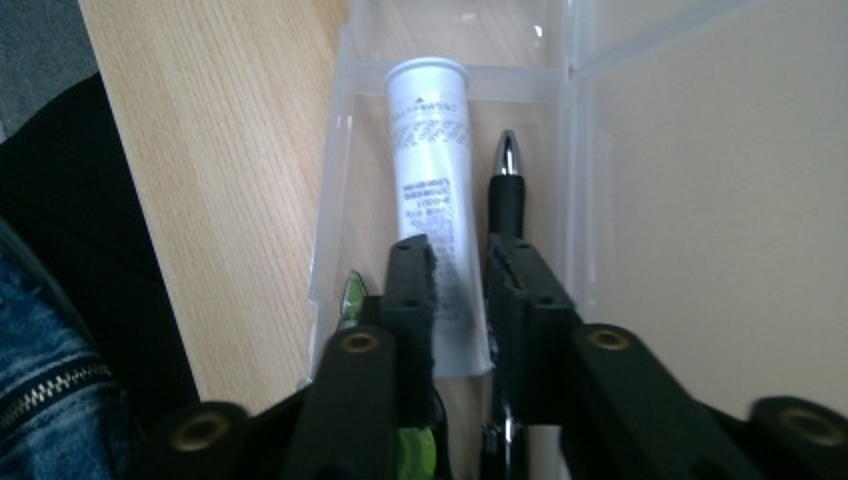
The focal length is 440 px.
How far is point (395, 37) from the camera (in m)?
0.154
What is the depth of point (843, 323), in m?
0.132
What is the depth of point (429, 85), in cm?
12.1
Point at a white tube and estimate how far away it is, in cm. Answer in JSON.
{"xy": [425, 83], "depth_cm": 12.1}
